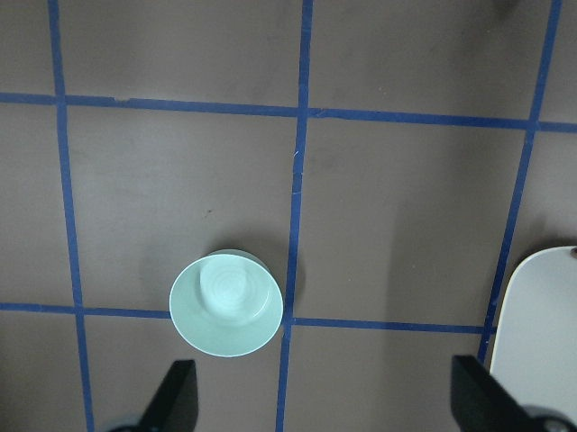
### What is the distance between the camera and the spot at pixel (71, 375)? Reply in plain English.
Roughly 516 millimetres from the viewpoint.

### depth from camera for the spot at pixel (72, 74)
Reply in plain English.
Around 417 millimetres.

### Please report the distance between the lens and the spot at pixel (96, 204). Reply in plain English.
Around 454 millimetres.

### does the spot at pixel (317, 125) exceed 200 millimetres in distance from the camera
Yes

